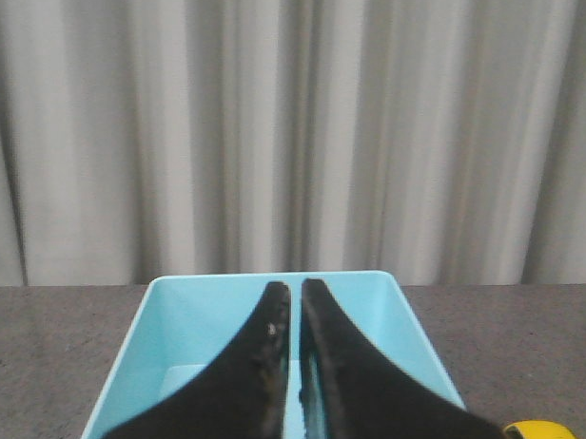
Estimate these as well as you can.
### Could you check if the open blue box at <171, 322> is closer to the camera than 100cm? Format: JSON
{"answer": true}

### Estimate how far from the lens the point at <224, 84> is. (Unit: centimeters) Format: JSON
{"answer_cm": 61.3}

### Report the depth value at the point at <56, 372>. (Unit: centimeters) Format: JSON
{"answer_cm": 49.5}

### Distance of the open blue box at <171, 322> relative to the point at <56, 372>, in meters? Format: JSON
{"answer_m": 0.137}

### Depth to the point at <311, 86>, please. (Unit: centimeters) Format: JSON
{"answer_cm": 61.1}

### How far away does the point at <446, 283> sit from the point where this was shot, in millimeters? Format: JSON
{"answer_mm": 697}

